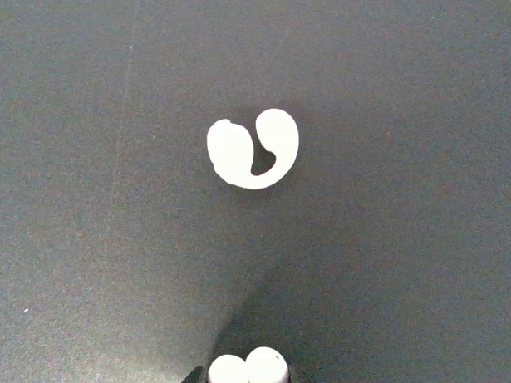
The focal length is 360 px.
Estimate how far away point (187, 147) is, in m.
0.122
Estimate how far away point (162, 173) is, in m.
0.121
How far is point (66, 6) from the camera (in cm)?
13.1
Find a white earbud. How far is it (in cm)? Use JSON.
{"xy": [228, 139], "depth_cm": 11.0}
